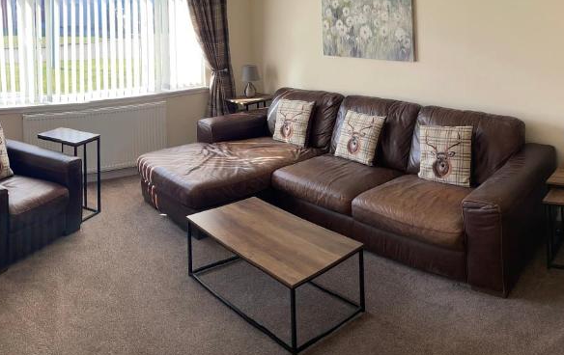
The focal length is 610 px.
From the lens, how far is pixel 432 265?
3462 mm

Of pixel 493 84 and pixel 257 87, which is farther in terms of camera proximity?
pixel 257 87

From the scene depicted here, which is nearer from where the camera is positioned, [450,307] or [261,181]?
[450,307]

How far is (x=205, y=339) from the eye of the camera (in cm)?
303

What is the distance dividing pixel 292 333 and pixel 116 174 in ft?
11.2

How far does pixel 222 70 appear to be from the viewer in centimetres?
604

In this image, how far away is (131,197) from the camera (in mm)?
5209

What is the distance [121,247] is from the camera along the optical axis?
4.18 meters

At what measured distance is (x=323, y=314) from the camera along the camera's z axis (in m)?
3.19

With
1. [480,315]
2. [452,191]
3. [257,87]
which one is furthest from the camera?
[257,87]

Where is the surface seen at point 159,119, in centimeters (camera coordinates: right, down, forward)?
(-116, -56, 583)

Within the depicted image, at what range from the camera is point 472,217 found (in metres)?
3.20

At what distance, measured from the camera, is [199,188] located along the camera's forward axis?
4137 millimetres

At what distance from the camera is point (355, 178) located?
4.15m

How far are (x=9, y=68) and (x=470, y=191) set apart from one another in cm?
385

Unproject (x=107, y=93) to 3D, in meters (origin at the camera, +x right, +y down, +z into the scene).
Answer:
(-1.59, -0.78, 5.65)

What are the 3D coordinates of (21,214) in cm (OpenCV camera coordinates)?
(-161, 23, 388)

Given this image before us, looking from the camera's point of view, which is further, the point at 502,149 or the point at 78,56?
the point at 78,56

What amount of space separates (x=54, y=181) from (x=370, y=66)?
2.61m

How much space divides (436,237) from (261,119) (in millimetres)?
2525

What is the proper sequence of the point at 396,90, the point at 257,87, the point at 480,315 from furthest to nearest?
the point at 257,87 > the point at 396,90 > the point at 480,315

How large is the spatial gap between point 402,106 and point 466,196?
1221mm

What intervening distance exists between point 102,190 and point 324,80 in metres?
2.20
